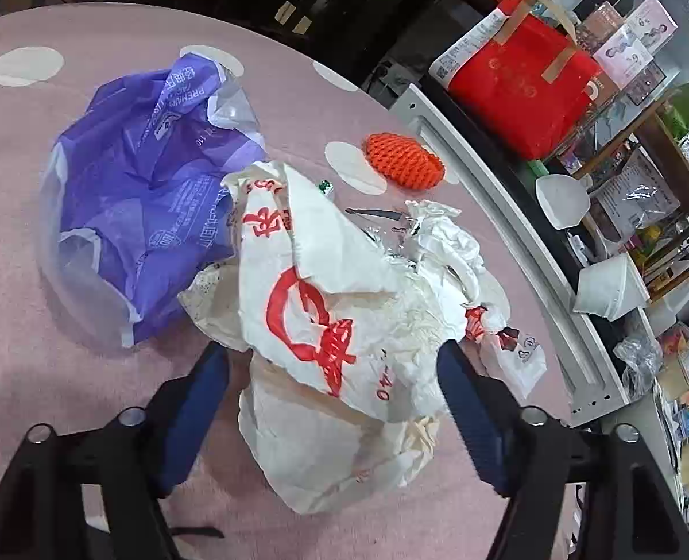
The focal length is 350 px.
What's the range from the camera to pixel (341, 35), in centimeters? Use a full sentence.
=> In camera coordinates, pixel (341, 35) has a depth of 99.4 cm.
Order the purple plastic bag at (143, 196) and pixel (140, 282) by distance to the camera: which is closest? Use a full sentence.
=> Of the purple plastic bag at (143, 196) and pixel (140, 282), the one in front from the camera's view is pixel (140, 282).
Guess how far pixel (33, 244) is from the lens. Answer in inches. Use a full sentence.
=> The depth of pixel (33, 244) is 4.8 in.
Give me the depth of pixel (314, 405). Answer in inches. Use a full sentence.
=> The camera sees pixel (314, 405) at a depth of 4.3 in.
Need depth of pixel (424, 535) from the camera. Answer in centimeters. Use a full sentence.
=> From the viewpoint of this photo, pixel (424, 535) is 16.5 cm away.
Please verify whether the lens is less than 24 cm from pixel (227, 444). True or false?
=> True
